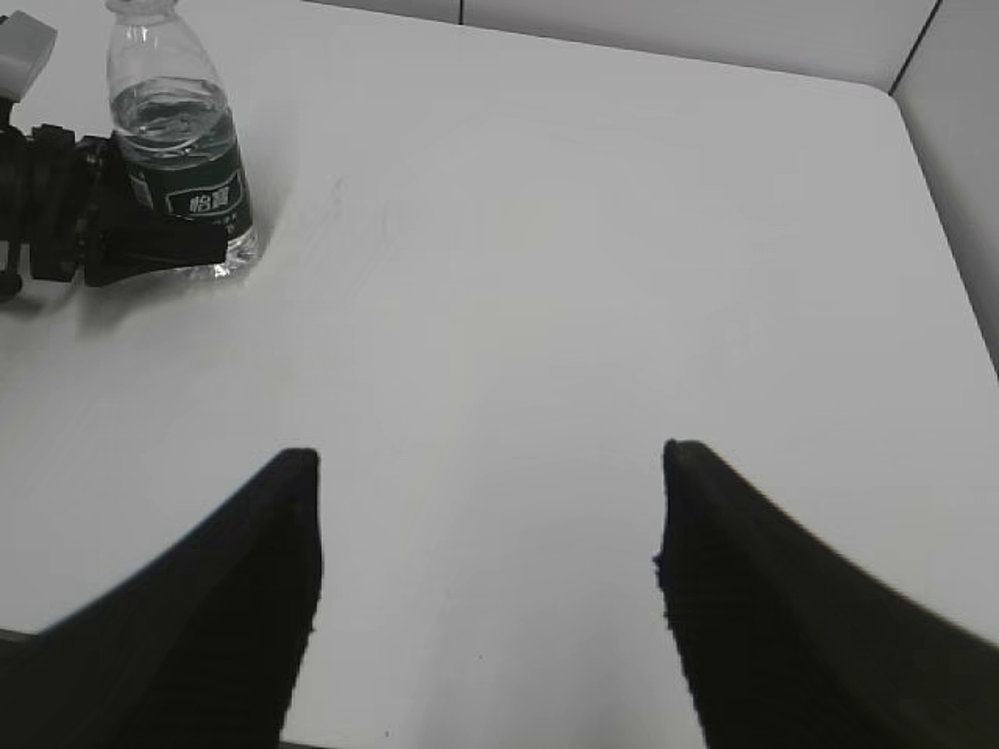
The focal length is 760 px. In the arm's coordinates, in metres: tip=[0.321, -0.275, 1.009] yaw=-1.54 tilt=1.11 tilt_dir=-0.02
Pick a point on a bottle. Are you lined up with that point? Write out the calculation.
Bottle: at (177, 149)
Spot straight below the gripper: below the image
Error right in the image ~ -0.138 m
Error up in the image ~ 0.266 m
Image right, in the arm's axes = (cos(yaw), sin(yaw)) = (cos(-1.54), sin(-1.54)) = (0.031, -1.000)
Image up, in the arm's axes = (-sin(yaw), cos(yaw)) = (1.000, 0.031)
Move = error right * image right + error up * image up = -0.138 * (0.031, -1.000) + 0.266 * (1.000, 0.031) = (0.262, 0.146) m
Target = tip + move = (0.321, -0.275) + (0.262, 0.146) = (0.583, -0.129) m
Length of the move = sqrt(0.262**2 + 0.146**2) = 0.300 m
Lined up (within 0.02 m)? 0.300 >= 0.02, so no
